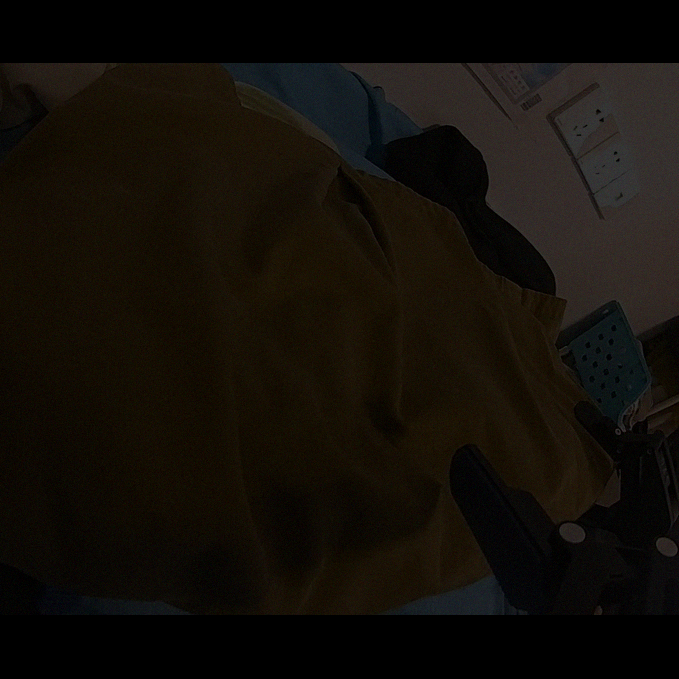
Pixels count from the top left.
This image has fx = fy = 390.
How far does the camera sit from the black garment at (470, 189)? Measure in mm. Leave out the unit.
400
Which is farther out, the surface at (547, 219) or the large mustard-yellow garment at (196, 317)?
surface at (547, 219)
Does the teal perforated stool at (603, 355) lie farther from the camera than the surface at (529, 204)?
yes
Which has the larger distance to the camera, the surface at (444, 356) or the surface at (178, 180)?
surface at (444, 356)
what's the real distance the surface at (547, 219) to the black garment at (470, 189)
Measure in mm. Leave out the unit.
222
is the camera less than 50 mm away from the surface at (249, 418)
no
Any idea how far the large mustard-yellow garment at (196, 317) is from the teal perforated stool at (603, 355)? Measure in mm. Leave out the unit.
925
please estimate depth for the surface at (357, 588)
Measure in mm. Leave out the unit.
100
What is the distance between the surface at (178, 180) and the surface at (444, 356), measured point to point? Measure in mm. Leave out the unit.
125
